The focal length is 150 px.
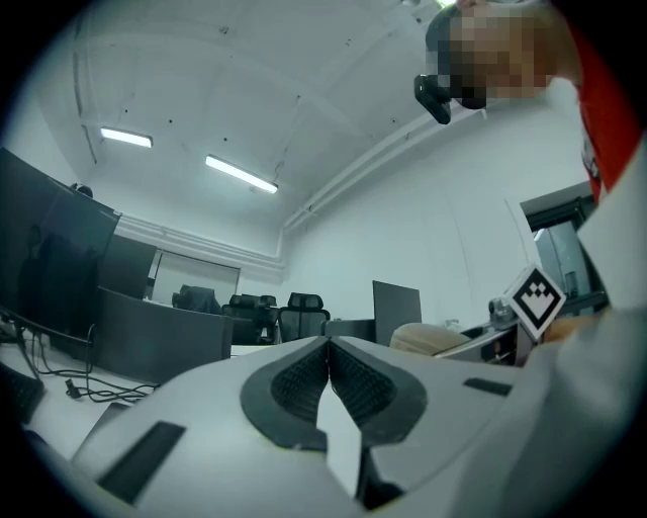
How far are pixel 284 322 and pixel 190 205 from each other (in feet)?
10.804

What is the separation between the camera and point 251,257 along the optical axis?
3.112 meters

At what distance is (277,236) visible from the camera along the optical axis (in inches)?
145.94

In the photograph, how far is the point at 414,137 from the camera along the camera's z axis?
1.305 metres

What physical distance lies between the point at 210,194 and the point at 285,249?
7.283ft

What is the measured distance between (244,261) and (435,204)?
354.7cm

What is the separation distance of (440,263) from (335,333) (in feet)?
3.995

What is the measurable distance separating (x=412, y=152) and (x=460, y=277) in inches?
67.63

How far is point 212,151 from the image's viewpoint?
2.030m

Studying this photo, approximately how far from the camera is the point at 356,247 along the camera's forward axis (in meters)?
2.084

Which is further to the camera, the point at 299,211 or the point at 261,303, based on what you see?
the point at 299,211

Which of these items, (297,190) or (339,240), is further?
(297,190)

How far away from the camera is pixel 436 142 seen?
55.35 inches

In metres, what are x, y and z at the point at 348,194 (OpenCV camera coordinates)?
(0.405, -1.102, 2.497)

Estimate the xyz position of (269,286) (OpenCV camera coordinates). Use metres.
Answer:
(-1.306, 0.668, 3.452)

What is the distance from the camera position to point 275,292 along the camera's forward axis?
3.487m

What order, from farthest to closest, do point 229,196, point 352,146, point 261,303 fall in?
point 229,196 > point 261,303 > point 352,146

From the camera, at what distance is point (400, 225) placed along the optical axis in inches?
64.31

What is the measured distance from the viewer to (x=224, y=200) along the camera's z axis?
10.009 feet

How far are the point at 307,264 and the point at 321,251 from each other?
435 millimetres

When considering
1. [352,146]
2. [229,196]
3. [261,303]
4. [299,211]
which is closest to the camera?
[352,146]

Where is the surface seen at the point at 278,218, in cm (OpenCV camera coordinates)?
(-120.7, -106.2, 382.2)

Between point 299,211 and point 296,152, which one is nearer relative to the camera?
point 296,152
